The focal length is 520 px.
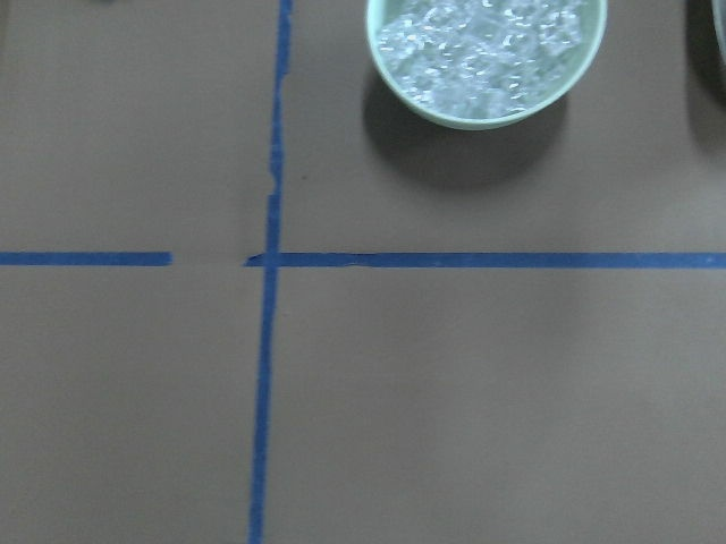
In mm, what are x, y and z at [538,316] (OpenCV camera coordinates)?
(113, 30, 341)

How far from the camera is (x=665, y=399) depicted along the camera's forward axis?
32.9 cm

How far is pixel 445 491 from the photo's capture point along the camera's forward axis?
13.30 inches

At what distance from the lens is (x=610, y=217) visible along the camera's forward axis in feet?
1.12

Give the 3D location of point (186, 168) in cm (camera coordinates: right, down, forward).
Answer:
(-12.7, -7.3, 37.5)

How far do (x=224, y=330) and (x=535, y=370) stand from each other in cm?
21.0

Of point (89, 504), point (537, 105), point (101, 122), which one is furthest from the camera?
point (101, 122)

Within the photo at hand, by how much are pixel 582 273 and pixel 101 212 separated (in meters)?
0.34

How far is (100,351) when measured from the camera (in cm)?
37.0

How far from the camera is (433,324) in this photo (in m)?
0.35

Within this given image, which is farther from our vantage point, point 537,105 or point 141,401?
point 141,401

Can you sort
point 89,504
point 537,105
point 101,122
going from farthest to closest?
point 101,122 > point 89,504 > point 537,105

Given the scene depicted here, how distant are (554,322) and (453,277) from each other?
71 millimetres

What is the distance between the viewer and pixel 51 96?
39.1 cm

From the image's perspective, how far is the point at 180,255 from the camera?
14.57 inches

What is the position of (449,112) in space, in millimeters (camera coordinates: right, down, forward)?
(53, -97, 323)

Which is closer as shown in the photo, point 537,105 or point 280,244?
point 537,105

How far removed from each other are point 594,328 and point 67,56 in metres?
0.42

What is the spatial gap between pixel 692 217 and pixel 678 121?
0.06m

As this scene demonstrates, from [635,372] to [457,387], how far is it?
11.2 centimetres

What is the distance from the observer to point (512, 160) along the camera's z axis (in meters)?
0.35

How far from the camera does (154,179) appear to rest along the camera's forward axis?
37.7 cm

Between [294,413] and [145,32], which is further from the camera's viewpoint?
[145,32]
